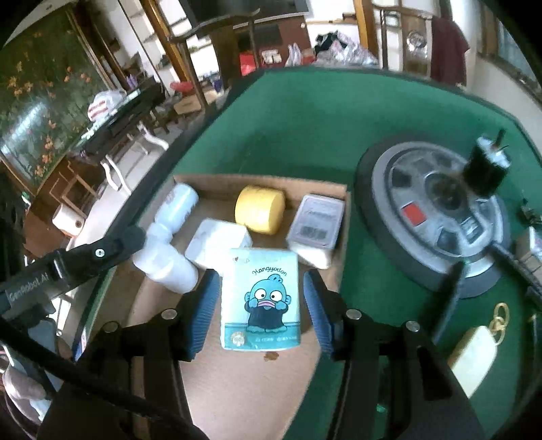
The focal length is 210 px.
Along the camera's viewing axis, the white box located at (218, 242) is 18.1 centimetres out.
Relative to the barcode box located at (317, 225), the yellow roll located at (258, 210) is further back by 2.7 centimetres.
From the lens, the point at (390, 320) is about 12.9 centimetres away.
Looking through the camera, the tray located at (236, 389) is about 12.6 centimetres away.
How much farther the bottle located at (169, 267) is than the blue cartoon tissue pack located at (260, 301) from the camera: 3.4 centimetres.
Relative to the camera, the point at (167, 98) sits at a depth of 140.5 centimetres.
